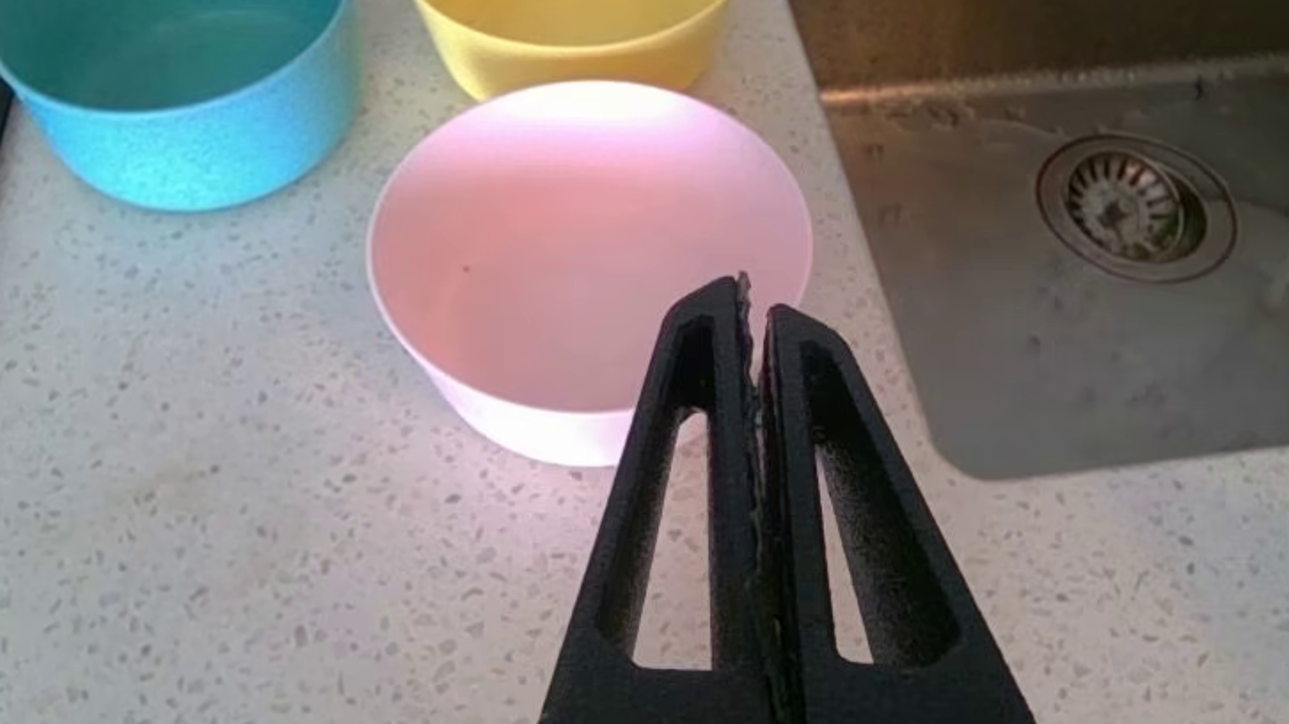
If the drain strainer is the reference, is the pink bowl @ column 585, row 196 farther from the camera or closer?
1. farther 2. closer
2.

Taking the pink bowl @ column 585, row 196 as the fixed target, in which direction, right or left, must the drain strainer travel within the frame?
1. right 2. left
2.

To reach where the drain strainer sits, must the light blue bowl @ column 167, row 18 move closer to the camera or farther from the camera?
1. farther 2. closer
1.

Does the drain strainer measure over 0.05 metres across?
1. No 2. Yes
2.

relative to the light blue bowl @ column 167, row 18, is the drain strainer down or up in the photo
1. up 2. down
2.

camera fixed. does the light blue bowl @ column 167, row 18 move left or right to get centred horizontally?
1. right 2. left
1.

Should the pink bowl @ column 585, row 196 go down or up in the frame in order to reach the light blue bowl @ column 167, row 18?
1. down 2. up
2.

